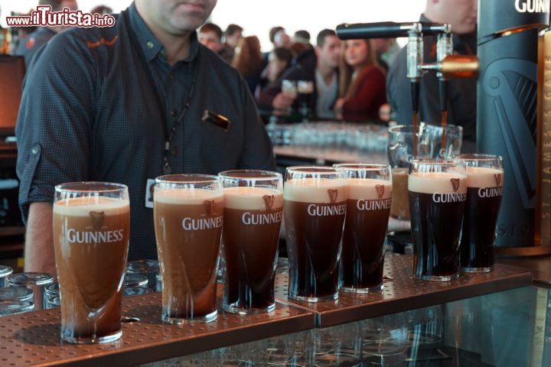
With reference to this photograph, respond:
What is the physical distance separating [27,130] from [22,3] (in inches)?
201

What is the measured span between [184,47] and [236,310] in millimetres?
1576

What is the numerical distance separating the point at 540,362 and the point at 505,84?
64cm

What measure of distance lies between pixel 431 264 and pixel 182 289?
478mm

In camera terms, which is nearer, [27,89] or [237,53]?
[27,89]

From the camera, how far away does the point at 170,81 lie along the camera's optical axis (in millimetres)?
2453

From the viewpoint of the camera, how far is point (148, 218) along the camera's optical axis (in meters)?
2.38

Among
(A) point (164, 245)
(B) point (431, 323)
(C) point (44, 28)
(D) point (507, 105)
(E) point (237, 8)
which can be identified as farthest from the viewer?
(E) point (237, 8)

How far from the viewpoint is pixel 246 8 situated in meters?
11.9

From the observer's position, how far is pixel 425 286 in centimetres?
126

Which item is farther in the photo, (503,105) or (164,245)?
(503,105)

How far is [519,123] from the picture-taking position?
1.58 metres

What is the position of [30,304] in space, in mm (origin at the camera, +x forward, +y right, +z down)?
(1171, -382, 189)

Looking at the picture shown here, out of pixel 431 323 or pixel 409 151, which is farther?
pixel 409 151

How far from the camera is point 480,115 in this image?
5.37 feet

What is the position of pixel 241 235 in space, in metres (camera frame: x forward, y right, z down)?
(1.06, -0.05, 0.07)

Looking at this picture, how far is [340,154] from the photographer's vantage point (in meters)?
4.91

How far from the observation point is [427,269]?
51.2 inches

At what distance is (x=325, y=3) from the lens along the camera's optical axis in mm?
11352

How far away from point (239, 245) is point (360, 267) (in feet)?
0.79

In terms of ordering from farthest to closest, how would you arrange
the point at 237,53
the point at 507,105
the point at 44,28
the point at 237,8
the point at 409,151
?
the point at 237,8, the point at 237,53, the point at 44,28, the point at 409,151, the point at 507,105

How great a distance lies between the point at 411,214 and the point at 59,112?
1237 millimetres

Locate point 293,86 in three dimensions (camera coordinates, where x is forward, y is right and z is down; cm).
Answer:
(711, 17, -92)
